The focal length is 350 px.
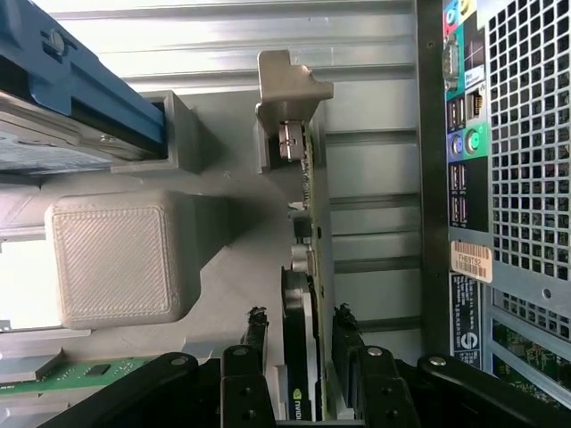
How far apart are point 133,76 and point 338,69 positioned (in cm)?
12.4

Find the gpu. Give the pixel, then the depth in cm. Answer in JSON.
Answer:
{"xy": [300, 294], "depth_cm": 14.3}

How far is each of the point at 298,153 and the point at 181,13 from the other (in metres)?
0.14

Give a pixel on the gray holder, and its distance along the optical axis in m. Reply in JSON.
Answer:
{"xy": [125, 259], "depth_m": 0.071}

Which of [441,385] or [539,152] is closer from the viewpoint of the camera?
[441,385]

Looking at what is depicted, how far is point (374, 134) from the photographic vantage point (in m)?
0.21

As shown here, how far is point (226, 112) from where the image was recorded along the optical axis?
8.17 inches

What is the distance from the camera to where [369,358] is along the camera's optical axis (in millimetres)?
102

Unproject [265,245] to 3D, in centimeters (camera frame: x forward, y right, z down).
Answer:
(21.2, -1.2, 1.7)

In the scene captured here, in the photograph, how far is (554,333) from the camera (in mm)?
143

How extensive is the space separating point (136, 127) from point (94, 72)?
3.6 cm

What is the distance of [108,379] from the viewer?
0.19 meters

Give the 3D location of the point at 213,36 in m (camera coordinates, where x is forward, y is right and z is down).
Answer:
(0.209, -0.043, -0.109)

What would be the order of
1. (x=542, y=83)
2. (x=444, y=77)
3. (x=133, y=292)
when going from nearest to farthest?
(x=133, y=292)
(x=542, y=83)
(x=444, y=77)

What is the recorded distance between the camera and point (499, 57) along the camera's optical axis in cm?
15.3

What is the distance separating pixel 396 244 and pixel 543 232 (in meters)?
0.09

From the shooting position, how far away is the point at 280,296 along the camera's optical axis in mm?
214

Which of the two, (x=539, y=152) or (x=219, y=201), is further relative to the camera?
(x=219, y=201)

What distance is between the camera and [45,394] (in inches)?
7.32
